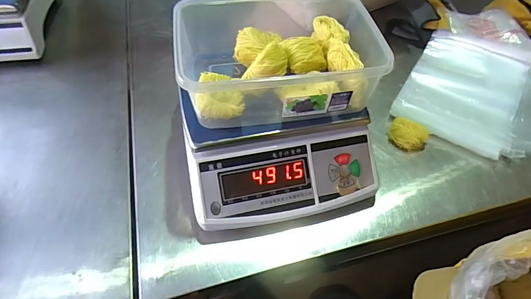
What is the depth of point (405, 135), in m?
0.619
